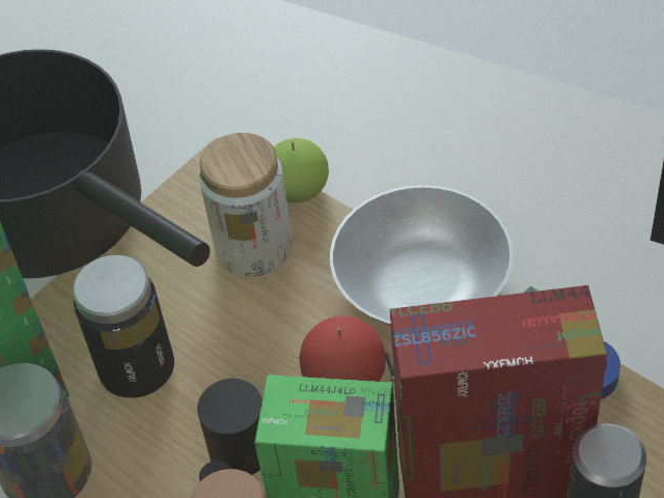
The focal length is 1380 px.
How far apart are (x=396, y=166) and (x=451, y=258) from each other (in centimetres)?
13.6

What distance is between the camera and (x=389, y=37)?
150.4cm

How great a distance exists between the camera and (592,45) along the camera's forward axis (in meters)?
2.613

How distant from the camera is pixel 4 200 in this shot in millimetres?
1232

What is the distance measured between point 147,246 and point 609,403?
46.4 cm

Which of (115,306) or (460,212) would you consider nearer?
(115,306)

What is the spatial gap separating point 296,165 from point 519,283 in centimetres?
23.9

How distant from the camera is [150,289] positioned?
3.813 ft

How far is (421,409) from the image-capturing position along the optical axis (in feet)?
3.274

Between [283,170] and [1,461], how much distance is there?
39.4 cm

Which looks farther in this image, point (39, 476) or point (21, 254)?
point (21, 254)

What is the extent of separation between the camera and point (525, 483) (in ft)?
3.599

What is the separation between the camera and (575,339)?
97.5cm

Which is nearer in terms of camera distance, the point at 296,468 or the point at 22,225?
the point at 296,468

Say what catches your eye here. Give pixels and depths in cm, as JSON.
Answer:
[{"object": "cylinder", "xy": [231, 422], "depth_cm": 112.0}, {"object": "box", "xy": [495, 392], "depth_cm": 99.0}, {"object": "jar", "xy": [122, 326], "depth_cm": 114.2}]

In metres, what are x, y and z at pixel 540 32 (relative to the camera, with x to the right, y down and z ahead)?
(0.399, -0.415, 2.645)

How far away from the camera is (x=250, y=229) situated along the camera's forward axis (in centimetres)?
124.5

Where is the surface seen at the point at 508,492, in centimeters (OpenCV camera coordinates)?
(14.2, 19.5, 110.5)
